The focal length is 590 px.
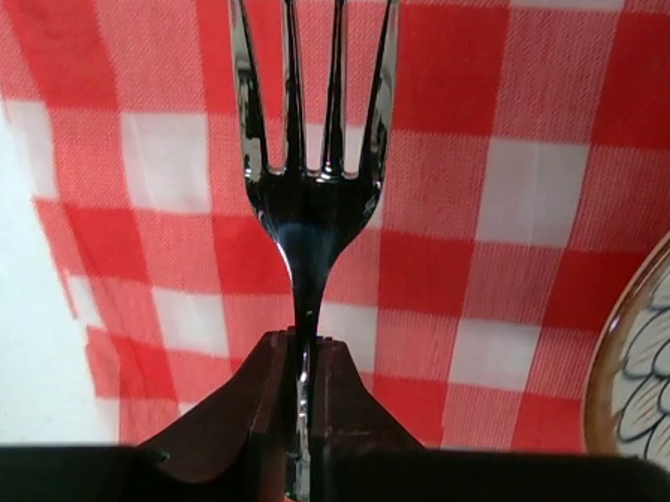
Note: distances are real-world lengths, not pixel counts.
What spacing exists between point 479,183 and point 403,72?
0.038 m

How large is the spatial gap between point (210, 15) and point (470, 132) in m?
0.077

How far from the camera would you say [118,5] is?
0.532 feet

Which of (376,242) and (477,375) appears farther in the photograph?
(477,375)

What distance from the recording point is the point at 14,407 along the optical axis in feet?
0.909

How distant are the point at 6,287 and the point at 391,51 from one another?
0.188m

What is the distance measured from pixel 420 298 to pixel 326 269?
7.1 centimetres

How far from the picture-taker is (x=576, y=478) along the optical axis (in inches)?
1.29

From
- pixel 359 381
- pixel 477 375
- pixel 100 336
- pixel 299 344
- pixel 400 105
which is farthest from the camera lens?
pixel 100 336

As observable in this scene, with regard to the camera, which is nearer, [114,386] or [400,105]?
[400,105]

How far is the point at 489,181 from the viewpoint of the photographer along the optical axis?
0.170 metres

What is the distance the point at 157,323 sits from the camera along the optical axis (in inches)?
8.69

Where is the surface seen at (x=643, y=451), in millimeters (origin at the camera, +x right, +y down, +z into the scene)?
(101, 66, 189)

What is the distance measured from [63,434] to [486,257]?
224 millimetres

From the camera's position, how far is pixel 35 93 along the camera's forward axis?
17.7cm

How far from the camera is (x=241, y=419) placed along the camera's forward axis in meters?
0.090

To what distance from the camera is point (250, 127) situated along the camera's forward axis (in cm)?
12.7

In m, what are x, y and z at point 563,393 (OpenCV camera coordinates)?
(0.080, 0.050, 0.205)

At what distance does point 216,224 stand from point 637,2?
13.1 cm

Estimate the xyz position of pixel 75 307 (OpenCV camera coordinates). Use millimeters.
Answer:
(-102, 22, 228)

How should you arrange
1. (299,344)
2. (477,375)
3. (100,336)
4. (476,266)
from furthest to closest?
(100,336), (477,375), (476,266), (299,344)

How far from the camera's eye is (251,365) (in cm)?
12.0

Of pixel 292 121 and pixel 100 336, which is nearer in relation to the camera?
pixel 292 121
